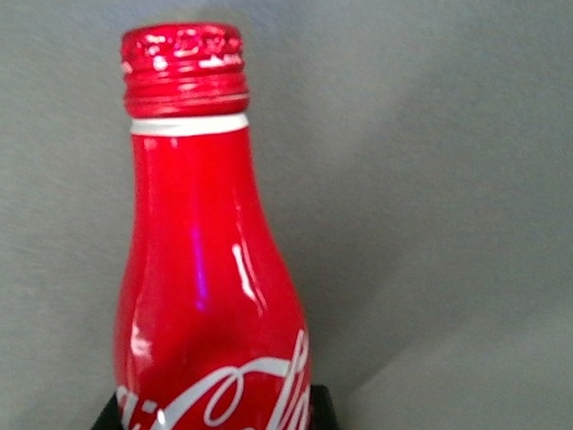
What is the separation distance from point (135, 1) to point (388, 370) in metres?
0.133

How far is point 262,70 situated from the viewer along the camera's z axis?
0.135 metres

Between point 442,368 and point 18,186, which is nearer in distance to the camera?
point 18,186

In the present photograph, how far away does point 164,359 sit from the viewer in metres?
0.106

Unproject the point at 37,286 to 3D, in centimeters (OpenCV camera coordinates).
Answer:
(-7.4, 2.1, 14.1)

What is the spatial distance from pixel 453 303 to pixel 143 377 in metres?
0.100

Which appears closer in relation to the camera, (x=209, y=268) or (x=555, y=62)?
(x=209, y=268)

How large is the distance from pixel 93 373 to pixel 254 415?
68 mm

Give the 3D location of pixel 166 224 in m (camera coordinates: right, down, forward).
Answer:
(-0.026, 0.002, 0.106)

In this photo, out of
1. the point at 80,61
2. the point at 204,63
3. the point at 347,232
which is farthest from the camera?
the point at 347,232

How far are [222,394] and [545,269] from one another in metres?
0.112

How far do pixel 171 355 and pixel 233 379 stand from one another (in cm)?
1.4

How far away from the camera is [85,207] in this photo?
0.138 m

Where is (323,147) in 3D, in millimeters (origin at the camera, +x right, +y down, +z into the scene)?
(10, -19, 143)

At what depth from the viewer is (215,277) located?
10.7cm

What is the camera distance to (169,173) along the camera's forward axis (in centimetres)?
10.5

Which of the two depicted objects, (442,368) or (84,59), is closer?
(84,59)

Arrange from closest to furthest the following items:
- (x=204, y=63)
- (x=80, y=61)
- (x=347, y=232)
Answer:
(x=204, y=63), (x=80, y=61), (x=347, y=232)

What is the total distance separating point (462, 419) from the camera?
0.172m

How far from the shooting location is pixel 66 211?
13.7cm

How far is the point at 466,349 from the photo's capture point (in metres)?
0.165

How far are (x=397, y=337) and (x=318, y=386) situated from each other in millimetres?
33

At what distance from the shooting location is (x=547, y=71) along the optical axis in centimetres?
14.6
